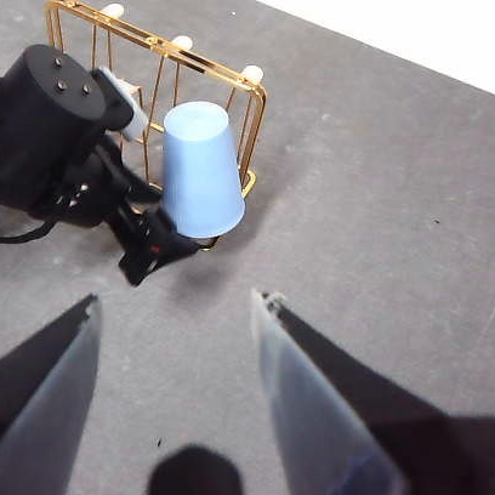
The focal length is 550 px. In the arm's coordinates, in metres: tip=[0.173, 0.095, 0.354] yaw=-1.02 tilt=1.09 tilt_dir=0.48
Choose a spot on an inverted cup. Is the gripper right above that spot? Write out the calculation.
Inverted cup: pixel (202, 170)
Spot straight below the gripper: below the picture
Error right in the picture ≈ 0.040 m
Error up in the picture ≈ 0.243 m
Picture right, in the arm's axes = (cos(yaw), sin(yaw)) = (cos(-1.02), sin(-1.02)) = (0.523, -0.852)
Picture up, in the arm's axes = (-sin(yaw), cos(yaw)) = (0.852, 0.523)
Move = error right × picture right + error up × picture up = 0.040 × (0.523, -0.852) + 0.243 × (0.852, 0.523) = (0.228, 0.093) m
Goal = tip + move = (0.173, 0.095) + (0.228, 0.093) = (0.401, 0.188) m
Distance to move = √(0.228² + 0.093²) = 0.246 m
Lined up (within 0.02 m)? 0.246 ≥ 0.02, so no
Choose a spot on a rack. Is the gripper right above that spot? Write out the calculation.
Rack: pixel (155, 47)
Spot straight below the gripper: below the picture
Error right in the picture ≈ -0.007 m
Error up in the picture ≈ 0.331 m
Picture right, in the arm's axes = (cos(yaw), sin(yaw)) = (cos(-1.02), sin(-1.02)) = (0.523, -0.852)
Picture up, in the arm's axes = (-sin(yaw), cos(yaw)) = (0.852, 0.523)
Move = error right × picture right + error up × picture up = -0.007 × (0.523, -0.852) + 0.331 × (0.852, 0.523) = (0.278, 0.179) m
Goal = tip + move = (0.173, 0.095) + (0.278, 0.179) = (0.451, 0.274) m
Distance to move = √(0.278² + 0.179²) = 0.331 m
Lined up (within 0.02 m)? 0.331 ≥ 0.02, so no
